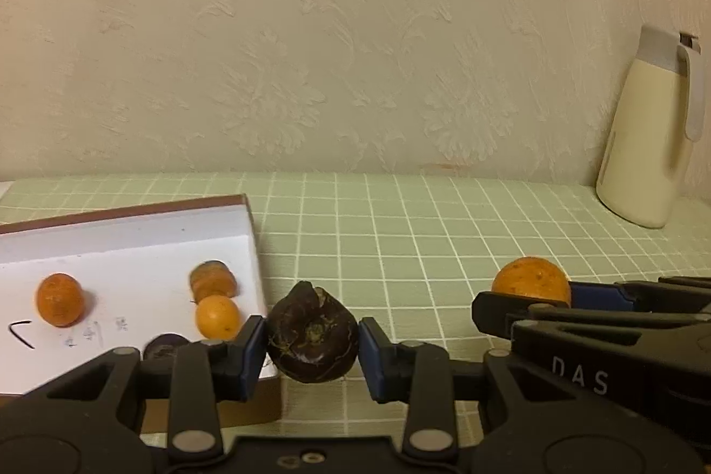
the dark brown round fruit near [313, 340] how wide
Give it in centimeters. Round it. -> 4cm
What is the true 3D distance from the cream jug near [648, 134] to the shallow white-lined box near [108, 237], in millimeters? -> 636mm
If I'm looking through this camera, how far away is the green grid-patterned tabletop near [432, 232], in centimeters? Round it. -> 40cm
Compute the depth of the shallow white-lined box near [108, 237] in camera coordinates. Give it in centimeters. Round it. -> 36cm
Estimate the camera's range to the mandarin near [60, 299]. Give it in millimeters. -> 261mm
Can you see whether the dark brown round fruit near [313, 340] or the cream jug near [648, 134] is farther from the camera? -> the cream jug
